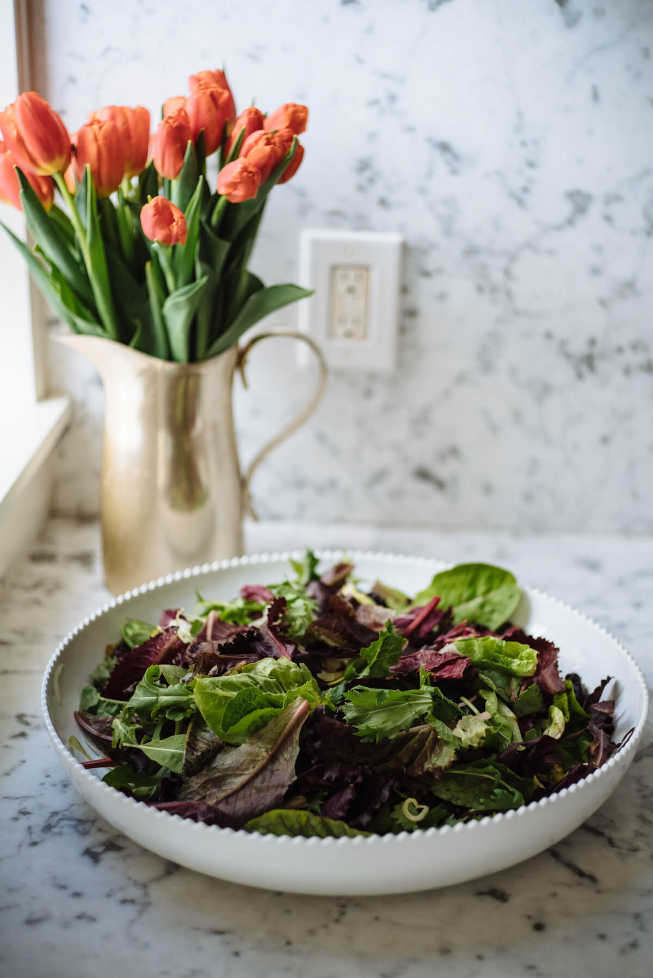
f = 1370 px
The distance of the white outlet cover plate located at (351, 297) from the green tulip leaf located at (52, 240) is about 29.5 cm.
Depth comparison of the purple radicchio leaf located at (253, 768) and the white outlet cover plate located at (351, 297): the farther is the white outlet cover plate.
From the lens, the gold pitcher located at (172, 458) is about 106.2 cm away.
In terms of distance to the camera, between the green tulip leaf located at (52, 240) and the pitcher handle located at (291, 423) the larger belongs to the pitcher handle.
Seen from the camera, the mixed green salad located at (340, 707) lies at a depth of 85.6 cm.
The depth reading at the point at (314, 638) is 92.5 cm.
